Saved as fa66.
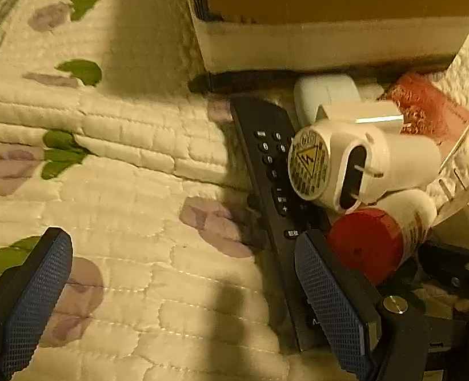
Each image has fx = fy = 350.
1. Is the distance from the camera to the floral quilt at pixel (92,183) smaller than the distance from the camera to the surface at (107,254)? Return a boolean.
False
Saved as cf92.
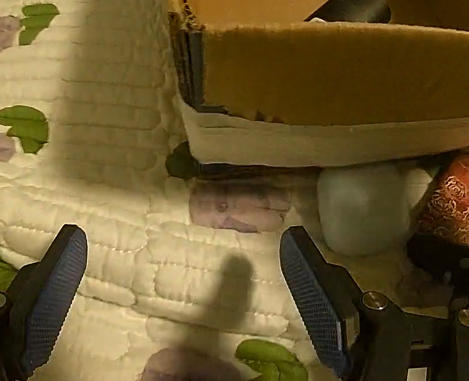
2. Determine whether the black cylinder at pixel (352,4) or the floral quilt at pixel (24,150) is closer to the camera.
The floral quilt.
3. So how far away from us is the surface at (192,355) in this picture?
13.1 cm.
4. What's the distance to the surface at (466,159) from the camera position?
18.1 cm.
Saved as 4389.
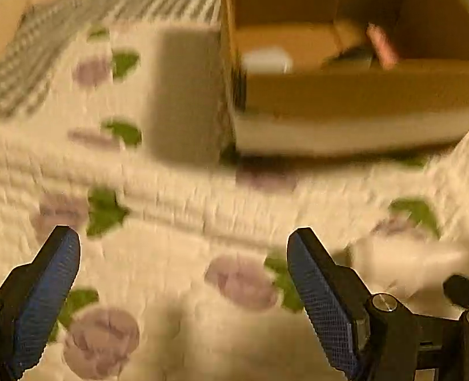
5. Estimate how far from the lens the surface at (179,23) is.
36.7 cm.
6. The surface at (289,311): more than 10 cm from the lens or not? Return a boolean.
True
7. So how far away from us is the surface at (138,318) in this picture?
17.9 cm.
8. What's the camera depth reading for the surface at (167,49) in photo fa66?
26.0 cm.
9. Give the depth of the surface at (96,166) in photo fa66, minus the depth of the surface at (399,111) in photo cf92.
7.0 cm.
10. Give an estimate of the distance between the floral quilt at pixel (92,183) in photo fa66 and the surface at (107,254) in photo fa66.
4.6 cm.
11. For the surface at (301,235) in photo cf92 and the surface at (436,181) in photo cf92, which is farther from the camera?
The surface at (436,181) in photo cf92.
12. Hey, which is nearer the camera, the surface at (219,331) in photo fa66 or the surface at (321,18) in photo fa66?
The surface at (219,331) in photo fa66.
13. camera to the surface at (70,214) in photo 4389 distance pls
22.4 cm.
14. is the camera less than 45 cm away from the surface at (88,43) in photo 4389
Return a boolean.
True
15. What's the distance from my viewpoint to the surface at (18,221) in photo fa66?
16.0 cm.
